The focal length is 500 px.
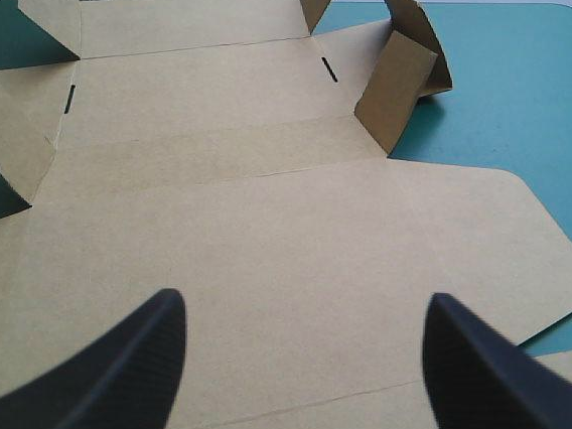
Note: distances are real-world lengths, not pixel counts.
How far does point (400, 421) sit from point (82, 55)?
1.703 ft

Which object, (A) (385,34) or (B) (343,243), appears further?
(A) (385,34)

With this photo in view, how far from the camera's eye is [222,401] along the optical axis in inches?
10.83

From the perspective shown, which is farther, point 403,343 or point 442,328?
point 403,343

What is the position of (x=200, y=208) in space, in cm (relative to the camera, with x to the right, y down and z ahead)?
(-6.6, -0.4, 38.8)

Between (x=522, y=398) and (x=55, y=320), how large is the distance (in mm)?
300

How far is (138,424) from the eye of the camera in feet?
0.310

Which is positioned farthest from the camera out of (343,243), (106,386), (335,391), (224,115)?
(224,115)

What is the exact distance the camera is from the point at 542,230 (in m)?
0.363

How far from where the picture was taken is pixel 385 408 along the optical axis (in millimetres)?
270

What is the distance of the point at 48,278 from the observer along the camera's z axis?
1.118 feet

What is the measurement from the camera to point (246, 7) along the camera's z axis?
0.654 meters

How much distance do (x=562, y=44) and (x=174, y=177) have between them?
0.486 m

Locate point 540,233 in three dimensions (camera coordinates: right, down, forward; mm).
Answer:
(185, 13, 361)

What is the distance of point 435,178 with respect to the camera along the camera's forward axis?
1.341 ft

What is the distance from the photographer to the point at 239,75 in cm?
54.5

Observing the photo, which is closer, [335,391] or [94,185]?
[335,391]

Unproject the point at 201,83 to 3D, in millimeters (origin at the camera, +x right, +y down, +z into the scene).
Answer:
(-90, -141, 532)

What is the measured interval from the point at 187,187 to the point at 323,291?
0.150m

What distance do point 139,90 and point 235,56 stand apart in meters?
0.120

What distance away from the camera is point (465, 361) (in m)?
0.095

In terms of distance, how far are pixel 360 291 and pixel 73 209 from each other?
0.228 meters

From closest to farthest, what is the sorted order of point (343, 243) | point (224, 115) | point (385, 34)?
point (343, 243) → point (224, 115) → point (385, 34)
